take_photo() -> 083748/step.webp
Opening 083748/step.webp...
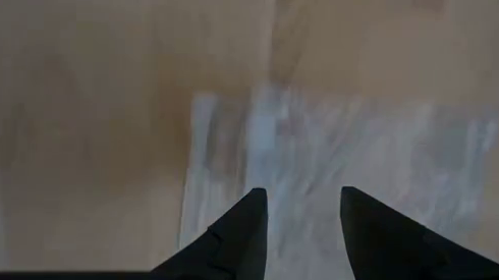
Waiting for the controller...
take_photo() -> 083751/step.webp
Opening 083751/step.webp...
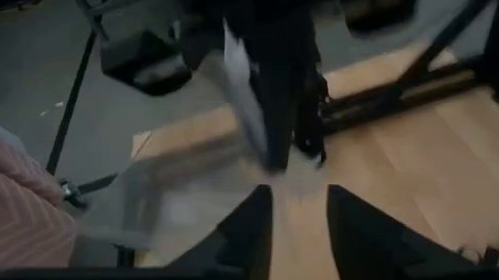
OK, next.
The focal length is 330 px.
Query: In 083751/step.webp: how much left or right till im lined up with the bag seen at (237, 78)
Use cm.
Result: Estimate: 3.0 cm to the left.
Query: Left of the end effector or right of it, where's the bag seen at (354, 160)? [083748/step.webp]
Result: The bag seen at (354, 160)? right.
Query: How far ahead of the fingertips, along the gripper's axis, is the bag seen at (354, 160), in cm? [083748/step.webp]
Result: Around 4.5 cm forward.
